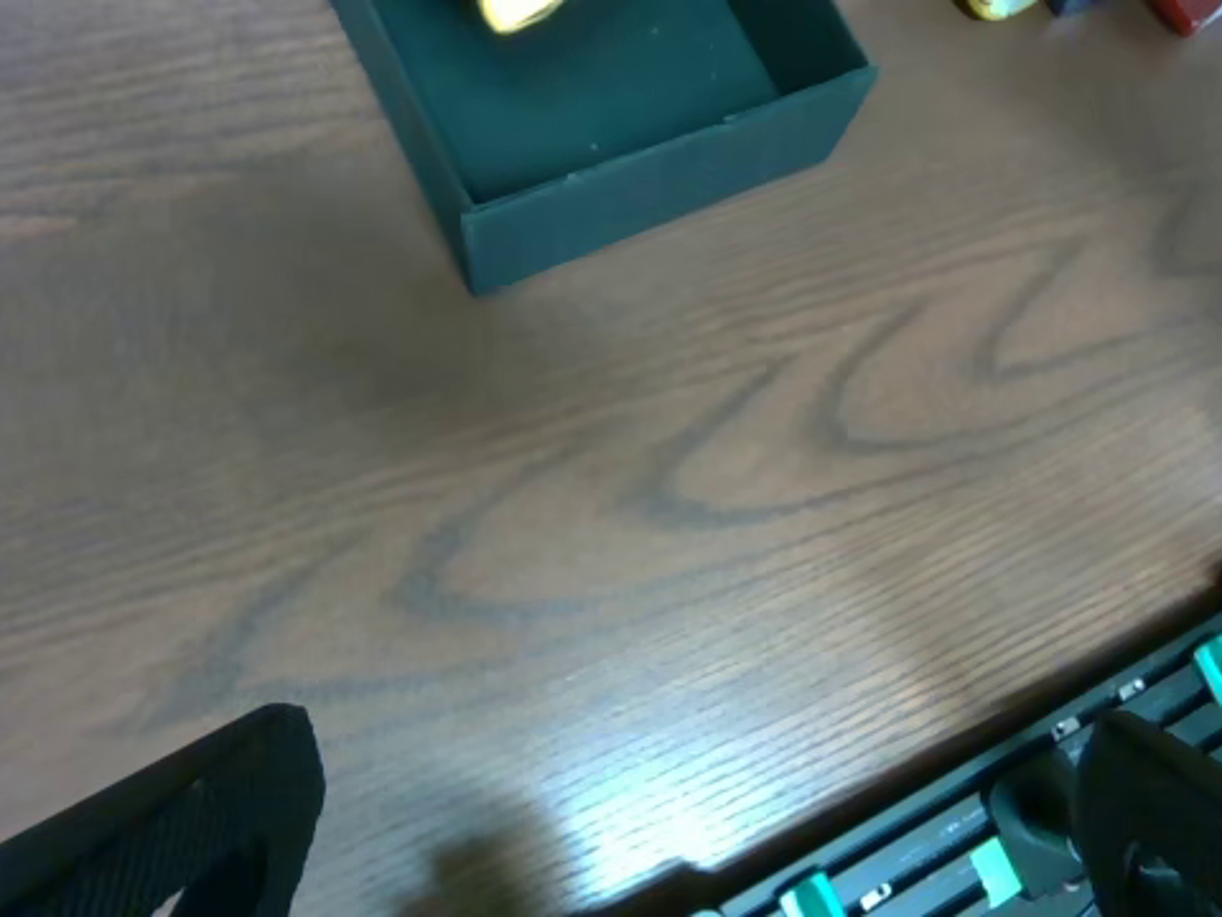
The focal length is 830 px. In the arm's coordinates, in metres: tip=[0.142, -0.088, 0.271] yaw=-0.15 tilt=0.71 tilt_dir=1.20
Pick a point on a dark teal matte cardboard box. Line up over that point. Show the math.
Dark teal matte cardboard box: at (591, 123)
Going straight down, the gripper lands at: (567, 681)
Error right in the image: about -0.001 m
Error up in the image: about 0.278 m
Image right, in the arm's axes = (cos(yaw), sin(yaw)) = (cos(-0.15), sin(-0.15)) = (0.989, -0.149)
Image up, in the arm's axes = (-sin(yaw), cos(yaw)) = (0.149, 0.989)
Move = error right * image right + error up * image up = -0.001 * (0.989, -0.149) + 0.278 * (0.149, 0.989) = (0.040, 0.275) m
Goal = tip + move = (0.142, -0.088) + (0.040, 0.275) = (0.182, 0.187) m
Length of the move = sqrt(0.040^2 + 0.275^2) = 0.278 m
Lined up already (within 0.02 m)? 0.278 >= 0.02, so no
